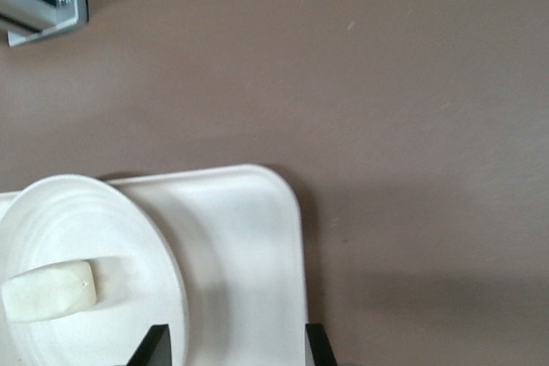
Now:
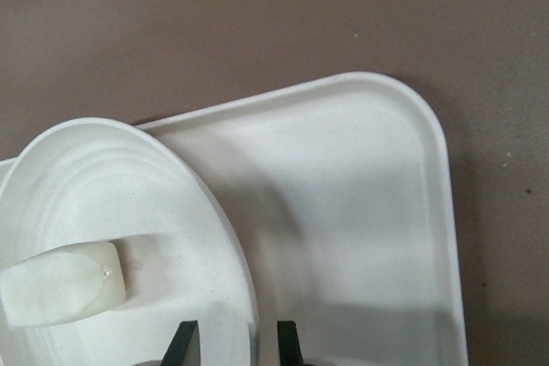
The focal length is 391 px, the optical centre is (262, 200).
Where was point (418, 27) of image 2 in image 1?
[290, 139]
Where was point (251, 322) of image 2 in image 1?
[185, 319]
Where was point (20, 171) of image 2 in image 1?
[16, 206]
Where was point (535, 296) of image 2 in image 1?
[347, 302]
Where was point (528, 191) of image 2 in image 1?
[345, 240]
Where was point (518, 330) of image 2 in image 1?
[338, 321]
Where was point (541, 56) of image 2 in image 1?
[351, 166]
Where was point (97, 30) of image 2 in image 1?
[79, 104]
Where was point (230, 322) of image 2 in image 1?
[170, 318]
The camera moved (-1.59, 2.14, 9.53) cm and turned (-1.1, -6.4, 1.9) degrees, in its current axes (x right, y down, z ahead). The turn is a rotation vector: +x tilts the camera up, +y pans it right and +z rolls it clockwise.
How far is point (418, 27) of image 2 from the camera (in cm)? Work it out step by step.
Match in image 1: (290, 139)
Lens distortion: small
With the camera's turn undone = (290, 139) rotated by (1.1, 6.4, -1.9) degrees = (332, 129)
Disparity in y = 129 - 27 = 102 px
Pixels from centre = 129 - 200 = -71 px
Depth = (focal length * move down - pixels from centre * move ahead) / disparity = (391 * 2.14 - (-71) * 9.53) / 102 = (836.74 - (-676.63)) / 102 = 1513.37 / 102 = 14.8 cm
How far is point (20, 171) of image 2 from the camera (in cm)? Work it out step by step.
Match in image 1: (16, 206)
Lens distortion: small
With the camera's turn undone = (16, 206) rotated by (1.1, 6.4, -1.9) degrees = (73, 205)
Disparity in x = 73 - 20 = 53 px
Pixels from centre = 73 - 262 = -189 px
Depth = (focal length * move right - pixels from centre * move ahead) / disparity = (391 * (-1.59) - (-189) * 9.53) / 53 = (-621.69 - (-1801.17)) / 53 = 1179.48 / 53 = 22.3 cm
